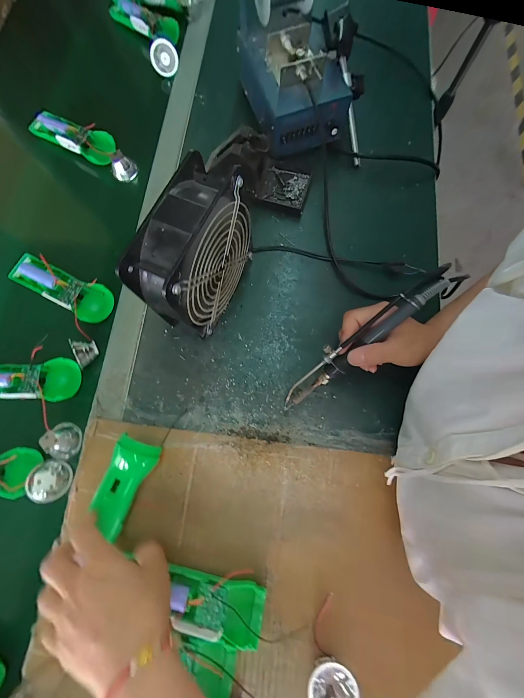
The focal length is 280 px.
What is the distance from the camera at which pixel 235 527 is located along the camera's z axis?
12.17 inches

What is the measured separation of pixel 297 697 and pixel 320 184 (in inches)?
23.16

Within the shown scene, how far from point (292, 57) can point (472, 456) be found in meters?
0.423

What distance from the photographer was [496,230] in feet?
2.982

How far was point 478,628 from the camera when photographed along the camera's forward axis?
13.8cm

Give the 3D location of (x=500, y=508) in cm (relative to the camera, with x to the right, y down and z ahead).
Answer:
(15.5, 10.4, 17.9)

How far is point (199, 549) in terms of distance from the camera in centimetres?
30.3

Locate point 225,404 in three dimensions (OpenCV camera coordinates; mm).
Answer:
(-46, 69, 346)

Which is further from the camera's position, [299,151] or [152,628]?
[299,151]

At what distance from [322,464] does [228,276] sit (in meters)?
0.248

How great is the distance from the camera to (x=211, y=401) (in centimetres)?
34.8

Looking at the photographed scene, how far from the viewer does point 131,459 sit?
296mm

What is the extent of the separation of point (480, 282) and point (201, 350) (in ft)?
1.148

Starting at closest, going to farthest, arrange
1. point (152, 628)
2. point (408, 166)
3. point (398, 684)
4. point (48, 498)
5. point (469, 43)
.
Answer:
point (152, 628)
point (398, 684)
point (48, 498)
point (408, 166)
point (469, 43)

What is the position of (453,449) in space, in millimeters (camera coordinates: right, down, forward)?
(147, 77, 212)

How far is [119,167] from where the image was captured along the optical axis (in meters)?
0.400

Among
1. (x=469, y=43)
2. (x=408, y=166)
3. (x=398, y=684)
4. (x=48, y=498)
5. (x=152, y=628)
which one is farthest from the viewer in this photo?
(x=469, y=43)

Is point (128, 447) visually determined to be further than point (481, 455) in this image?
Yes

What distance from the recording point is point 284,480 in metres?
0.315

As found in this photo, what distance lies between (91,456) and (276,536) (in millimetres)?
234

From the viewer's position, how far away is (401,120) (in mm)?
429

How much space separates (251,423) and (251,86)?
0.428m

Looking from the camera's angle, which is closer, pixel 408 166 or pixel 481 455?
pixel 481 455
